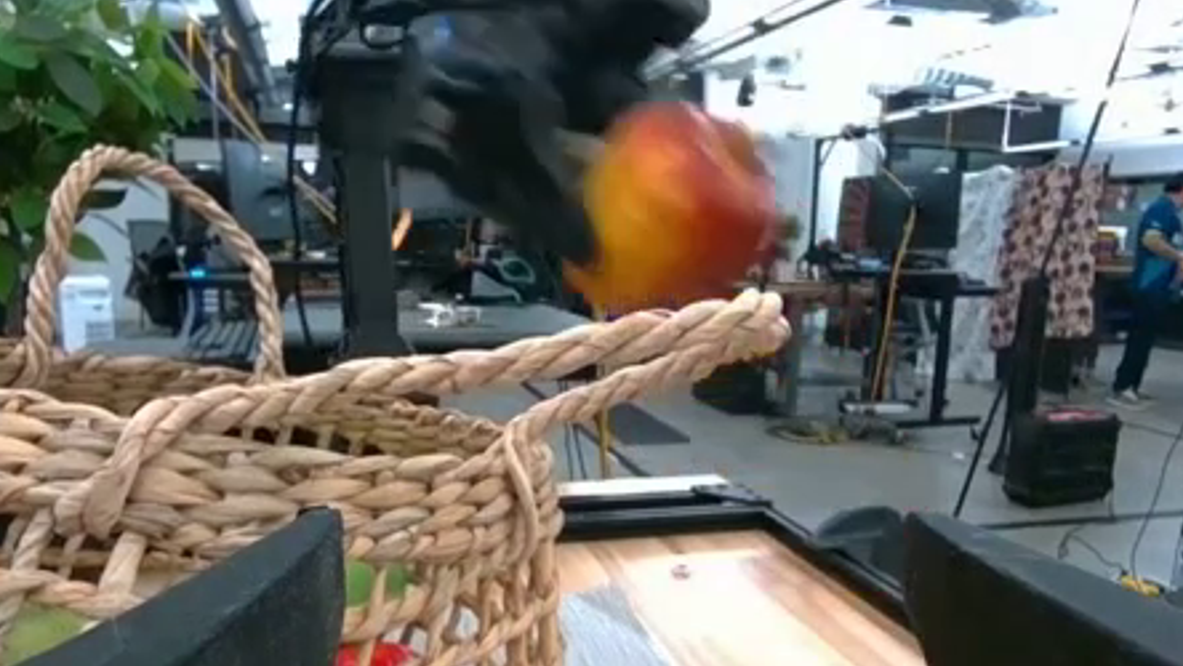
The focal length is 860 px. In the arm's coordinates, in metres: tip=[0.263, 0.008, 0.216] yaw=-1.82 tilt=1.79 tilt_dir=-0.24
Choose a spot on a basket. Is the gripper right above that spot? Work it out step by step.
Basket: at (110, 523)
Spot straight below the gripper: below the picture
Error right in the picture ≈ -0.108 m
Error up in the picture ≈ 0.078 m
Picture right, in the arm's axes = (cos(yaw), sin(yaw)) = (cos(-1.82), sin(-1.82)) = (-0.247, -0.969)
Picture up, in the arm's axes = (-sin(yaw), cos(yaw)) = (0.969, -0.247)
Move = error right · picture right + error up · picture up = -0.108 · (-0.247, -0.969) + 0.078 · (0.969, -0.247) = (0.102, 0.085) m
Goal = tip + move = (0.263, 0.008) + (0.102, 0.085) = (0.365, 0.093) m
Distance to move = √(0.102² + 0.085²) = 0.133 m
Lined up (within 0.02 m)? 0.133 ≥ 0.02, so no
